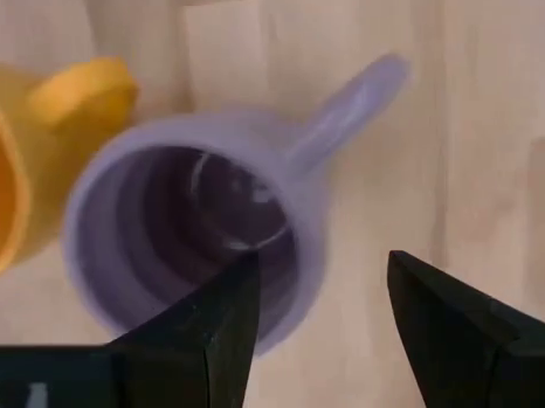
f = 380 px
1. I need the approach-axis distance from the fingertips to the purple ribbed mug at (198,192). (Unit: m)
Approx. 0.108 meters.
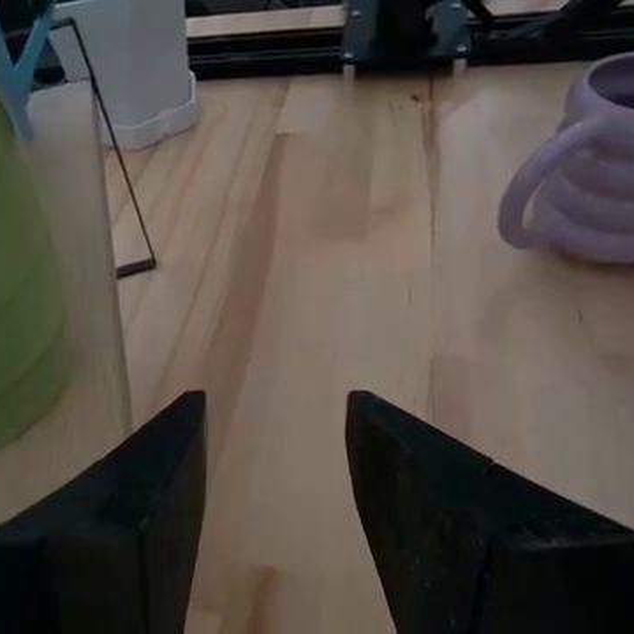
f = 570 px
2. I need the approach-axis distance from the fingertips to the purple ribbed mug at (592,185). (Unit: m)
Approx. 0.241 meters.
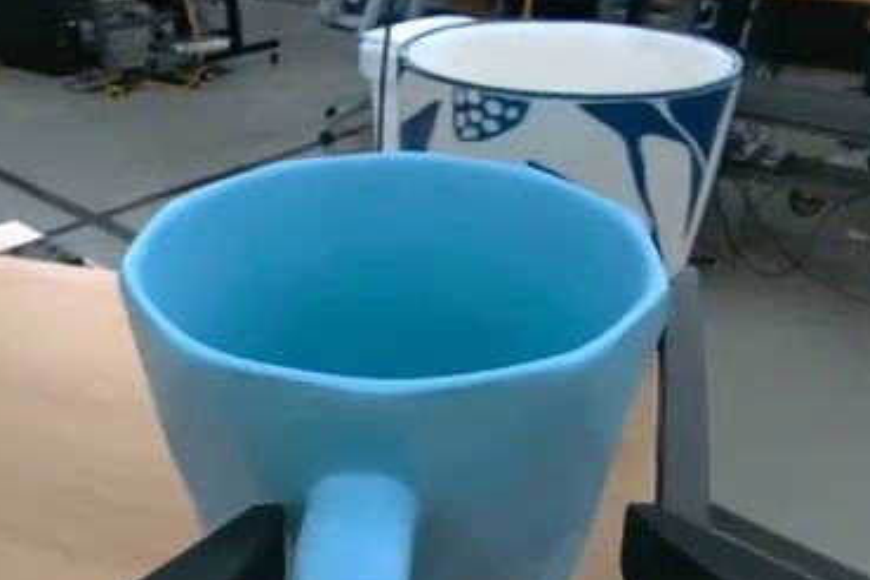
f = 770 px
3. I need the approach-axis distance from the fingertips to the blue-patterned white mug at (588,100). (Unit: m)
Approx. 0.077 meters.
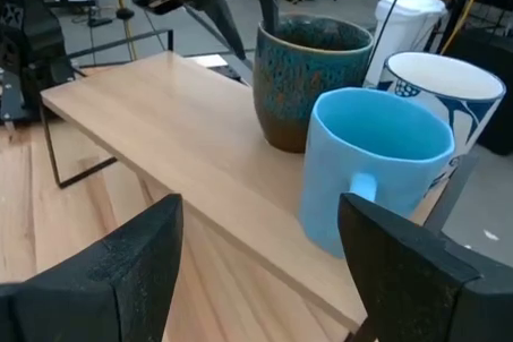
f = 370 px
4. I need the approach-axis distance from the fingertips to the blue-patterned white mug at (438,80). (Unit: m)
Approx. 0.169 meters.
